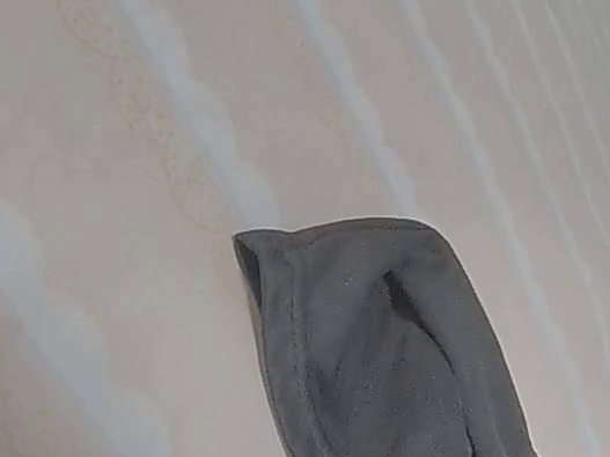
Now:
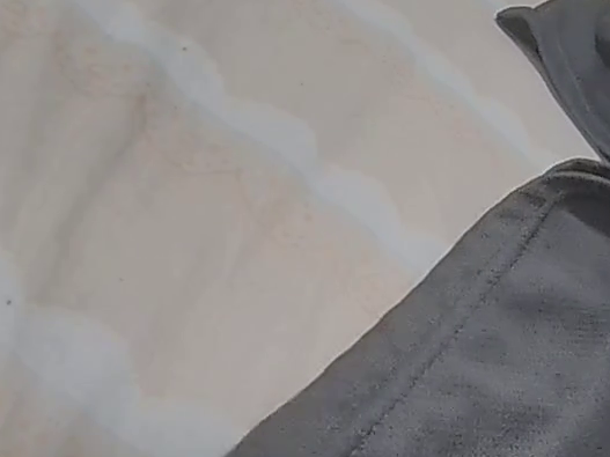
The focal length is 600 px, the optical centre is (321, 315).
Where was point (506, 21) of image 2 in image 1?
[244, 249]
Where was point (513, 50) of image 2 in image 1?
[230, 295]
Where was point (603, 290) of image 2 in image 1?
out of view
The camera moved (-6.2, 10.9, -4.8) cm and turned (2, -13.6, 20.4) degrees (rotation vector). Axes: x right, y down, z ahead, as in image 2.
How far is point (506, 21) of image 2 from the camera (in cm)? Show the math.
In image 1: (244, 249)
Lens distortion: too large to triangulate
Depth by eye ~ 22.7 cm
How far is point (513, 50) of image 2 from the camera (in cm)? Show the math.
In image 1: (230, 295)
Lens distortion: too large to triangulate
Depth by eye ~ 22.3 cm
